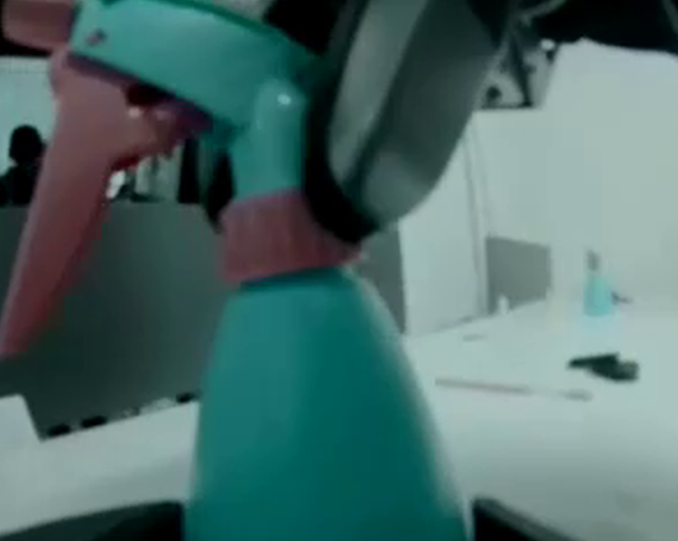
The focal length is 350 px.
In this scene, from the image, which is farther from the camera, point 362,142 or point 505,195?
point 505,195

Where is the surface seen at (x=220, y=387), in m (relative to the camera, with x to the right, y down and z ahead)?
(-0.023, 0.022, 0.063)

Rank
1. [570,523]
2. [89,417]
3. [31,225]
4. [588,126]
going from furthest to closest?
[588,126] > [89,417] > [570,523] > [31,225]

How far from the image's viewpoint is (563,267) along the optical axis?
1586 mm

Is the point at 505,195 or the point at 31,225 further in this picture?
the point at 505,195

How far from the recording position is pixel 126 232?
1.190 ft

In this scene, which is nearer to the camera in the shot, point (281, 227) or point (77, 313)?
point (281, 227)

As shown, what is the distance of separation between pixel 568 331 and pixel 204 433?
2.609 ft

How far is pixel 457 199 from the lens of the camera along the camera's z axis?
4.933 feet

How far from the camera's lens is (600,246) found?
1472mm

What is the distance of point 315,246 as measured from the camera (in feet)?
0.264

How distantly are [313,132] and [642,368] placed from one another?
0.506 m

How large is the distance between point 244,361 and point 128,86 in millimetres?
68

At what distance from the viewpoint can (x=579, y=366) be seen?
1.316 feet

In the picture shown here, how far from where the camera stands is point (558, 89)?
1.579m

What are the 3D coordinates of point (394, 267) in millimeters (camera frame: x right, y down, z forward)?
(110, -8, 693)

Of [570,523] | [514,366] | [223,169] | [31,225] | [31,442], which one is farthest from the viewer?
[514,366]

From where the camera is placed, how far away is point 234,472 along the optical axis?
56mm

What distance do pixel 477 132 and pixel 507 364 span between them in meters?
1.453

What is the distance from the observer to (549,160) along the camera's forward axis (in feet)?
5.357

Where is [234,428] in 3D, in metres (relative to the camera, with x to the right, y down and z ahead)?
(-0.019, 0.029, 0.058)

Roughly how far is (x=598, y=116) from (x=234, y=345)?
205.1cm

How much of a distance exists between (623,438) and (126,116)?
34.2cm
